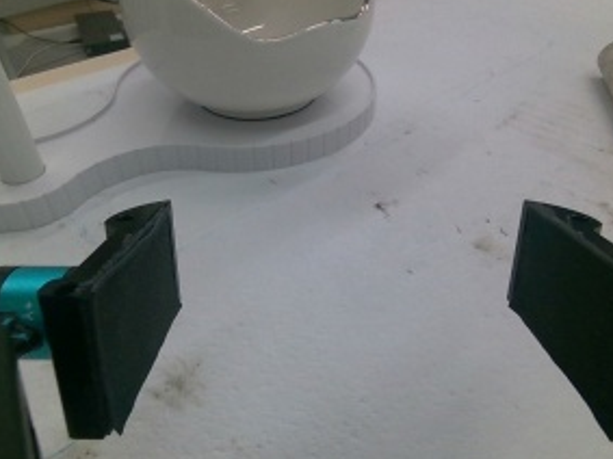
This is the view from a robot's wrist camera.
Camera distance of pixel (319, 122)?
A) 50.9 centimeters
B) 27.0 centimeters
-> B
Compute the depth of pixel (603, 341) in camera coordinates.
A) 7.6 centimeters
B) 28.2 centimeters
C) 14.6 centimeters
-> A
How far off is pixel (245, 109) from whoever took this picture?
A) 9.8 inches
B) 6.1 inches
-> A
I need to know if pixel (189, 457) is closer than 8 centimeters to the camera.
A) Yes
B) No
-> B
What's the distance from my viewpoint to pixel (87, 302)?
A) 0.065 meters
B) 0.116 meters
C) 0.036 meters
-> A
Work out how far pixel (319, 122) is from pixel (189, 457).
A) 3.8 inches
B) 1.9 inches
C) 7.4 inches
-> C
